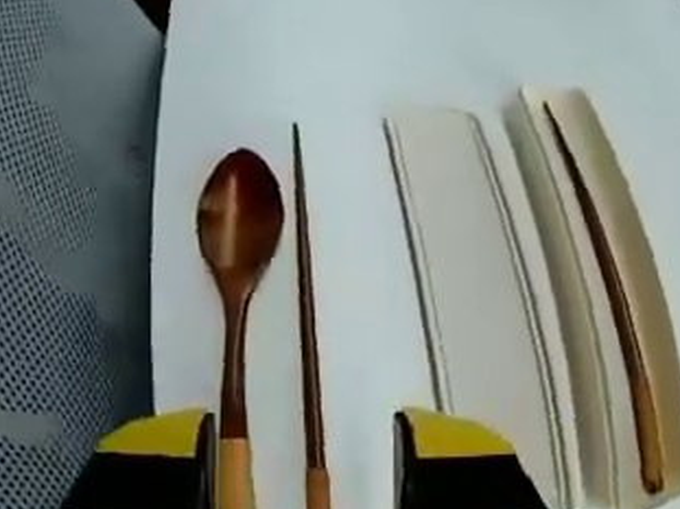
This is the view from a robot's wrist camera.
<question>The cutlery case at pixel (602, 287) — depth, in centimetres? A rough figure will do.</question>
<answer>22</answer>
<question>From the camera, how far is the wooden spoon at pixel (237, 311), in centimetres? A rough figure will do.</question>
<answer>19</answer>
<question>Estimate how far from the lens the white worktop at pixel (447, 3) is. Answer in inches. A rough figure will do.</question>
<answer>12</answer>
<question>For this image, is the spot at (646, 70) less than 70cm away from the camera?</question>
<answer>Yes</answer>
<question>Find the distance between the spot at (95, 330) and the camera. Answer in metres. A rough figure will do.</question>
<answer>0.19</answer>
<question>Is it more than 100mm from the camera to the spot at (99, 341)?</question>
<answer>Yes</answer>
